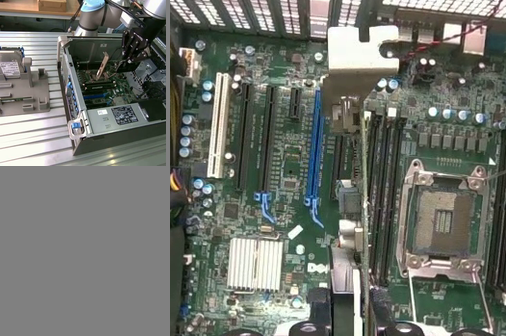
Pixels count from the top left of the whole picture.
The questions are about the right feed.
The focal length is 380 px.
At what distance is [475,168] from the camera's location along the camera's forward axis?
0.331 metres

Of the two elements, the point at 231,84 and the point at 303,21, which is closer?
the point at 303,21

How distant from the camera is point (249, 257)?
12.36 inches

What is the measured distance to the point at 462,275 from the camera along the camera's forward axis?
32.2cm

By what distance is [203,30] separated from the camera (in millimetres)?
319

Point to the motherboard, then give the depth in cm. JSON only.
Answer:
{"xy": [273, 198], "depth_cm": 32.1}

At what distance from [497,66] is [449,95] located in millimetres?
50

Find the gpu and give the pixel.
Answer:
(349,237)

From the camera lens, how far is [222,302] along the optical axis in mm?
316

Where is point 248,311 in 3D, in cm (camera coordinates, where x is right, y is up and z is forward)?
(-7.7, -12.3, 31.7)

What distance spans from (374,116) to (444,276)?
14.9 cm

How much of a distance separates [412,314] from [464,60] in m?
0.222

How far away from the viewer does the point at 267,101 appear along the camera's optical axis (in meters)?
0.321

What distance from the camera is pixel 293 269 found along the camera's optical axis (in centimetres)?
32.0

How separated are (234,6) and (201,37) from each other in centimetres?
6.5

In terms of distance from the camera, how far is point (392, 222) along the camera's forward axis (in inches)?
12.80

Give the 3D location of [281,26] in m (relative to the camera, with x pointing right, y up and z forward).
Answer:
(-0.045, 0.111, 0.300)

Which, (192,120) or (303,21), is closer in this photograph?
(303,21)

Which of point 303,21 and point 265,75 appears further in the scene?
point 265,75
